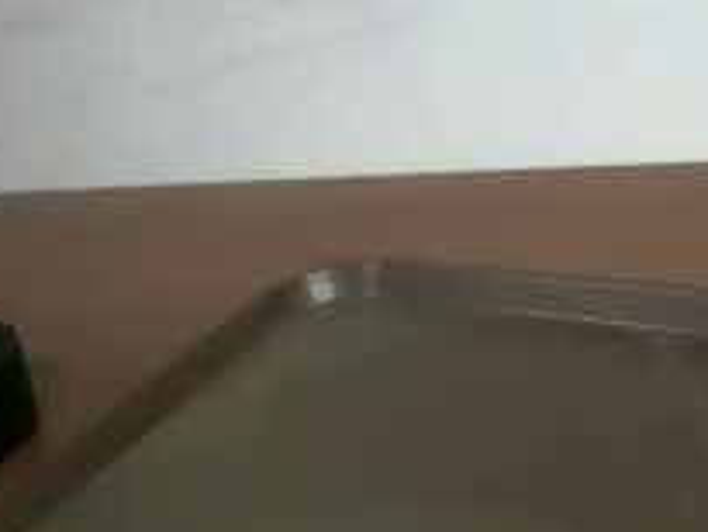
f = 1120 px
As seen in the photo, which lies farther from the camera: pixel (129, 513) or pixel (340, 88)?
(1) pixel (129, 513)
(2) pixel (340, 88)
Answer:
(2)
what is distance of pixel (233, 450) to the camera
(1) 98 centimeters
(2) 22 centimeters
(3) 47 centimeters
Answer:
(3)
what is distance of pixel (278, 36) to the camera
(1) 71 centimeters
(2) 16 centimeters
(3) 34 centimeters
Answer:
(1)
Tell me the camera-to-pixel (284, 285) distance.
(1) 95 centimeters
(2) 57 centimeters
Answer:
(2)
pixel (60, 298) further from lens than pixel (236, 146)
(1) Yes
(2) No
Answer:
(2)
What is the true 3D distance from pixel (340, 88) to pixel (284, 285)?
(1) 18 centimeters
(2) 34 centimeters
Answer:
(1)
